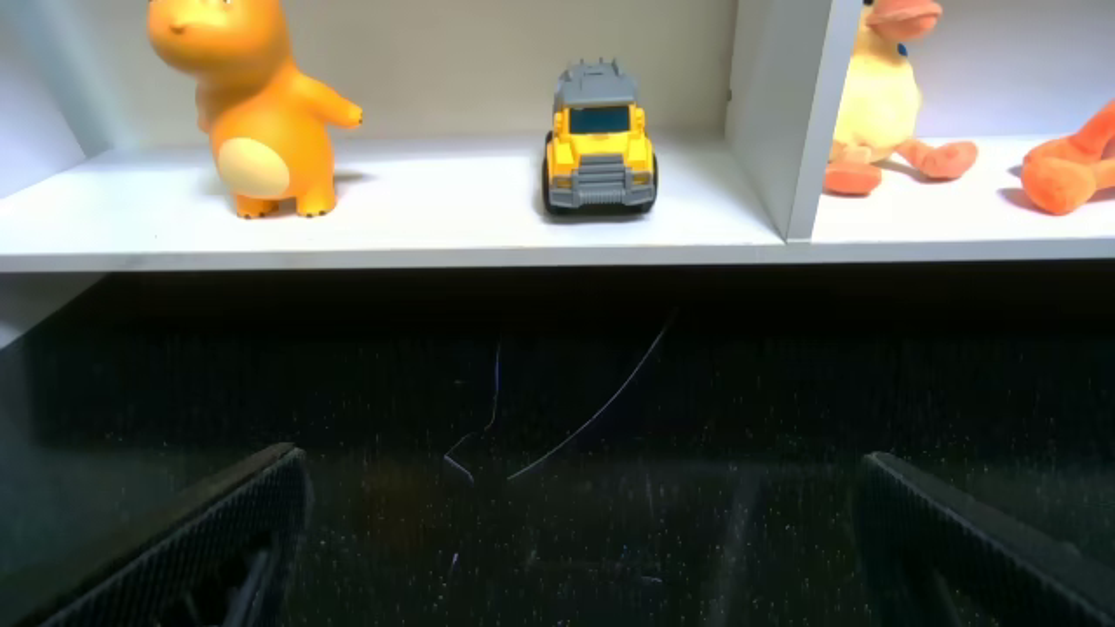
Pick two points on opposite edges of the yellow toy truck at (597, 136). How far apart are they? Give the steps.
Physical size ≈ 5.3 cm
Edges: (548, 138), (647, 136)
Apparent size = √((647 − 548)² + (138 − 136)²) = 99 px
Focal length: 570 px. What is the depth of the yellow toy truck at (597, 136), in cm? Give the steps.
Distance = focal length × physical size ÷ apparent size = 570 × 5.3 ÷ 99 = 30.5 cm
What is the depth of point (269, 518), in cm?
8.8
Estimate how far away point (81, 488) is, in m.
0.292
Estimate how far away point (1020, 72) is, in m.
0.397
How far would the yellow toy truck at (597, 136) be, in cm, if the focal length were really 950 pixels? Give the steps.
Distance = focal length × physical size ÷ apparent size = 950 × 5.3 ÷ 99 = 50.9 cm
